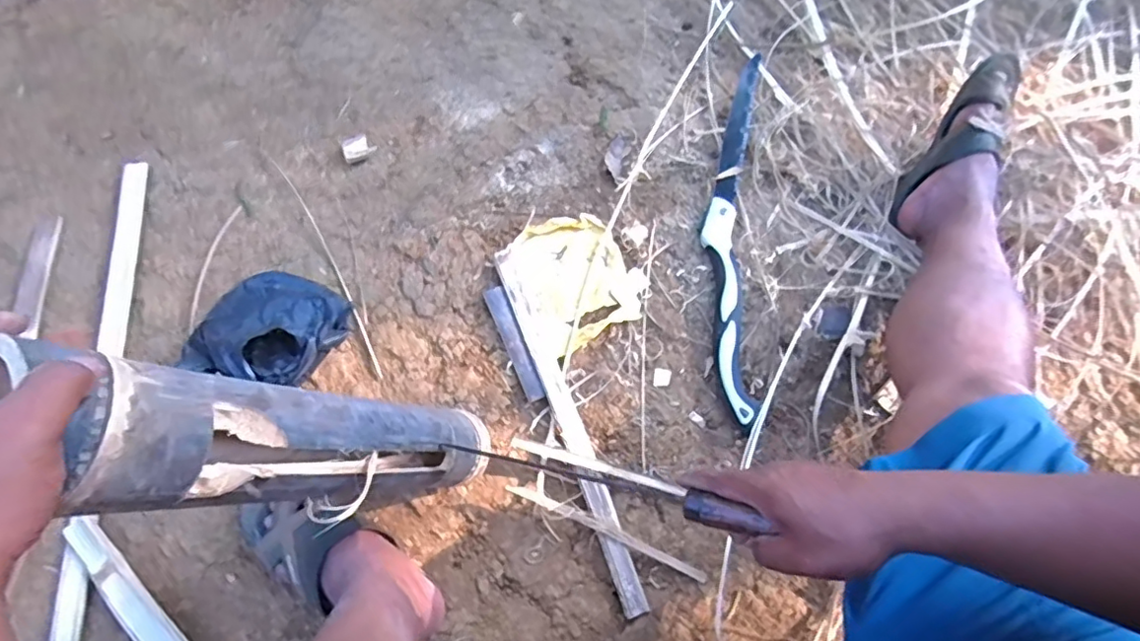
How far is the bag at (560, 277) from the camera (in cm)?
80.8
